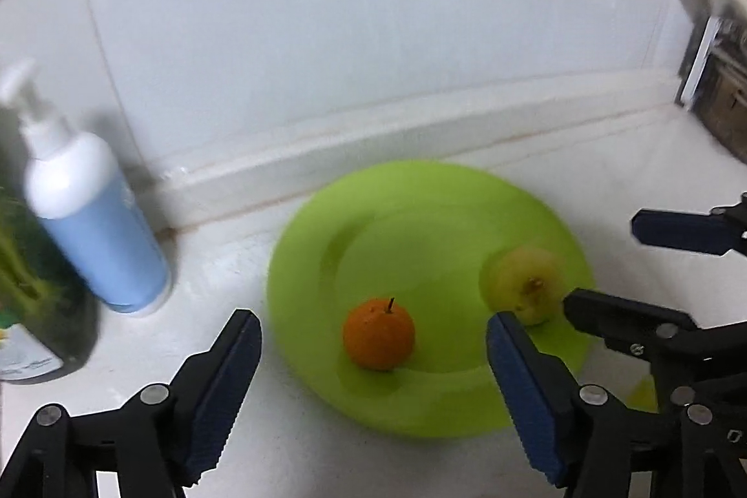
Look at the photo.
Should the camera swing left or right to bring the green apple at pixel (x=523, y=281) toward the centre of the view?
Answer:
right
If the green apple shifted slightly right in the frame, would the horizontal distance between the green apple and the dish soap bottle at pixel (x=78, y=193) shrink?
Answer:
no
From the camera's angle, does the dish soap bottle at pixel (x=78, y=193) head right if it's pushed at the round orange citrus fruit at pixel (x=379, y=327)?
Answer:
yes
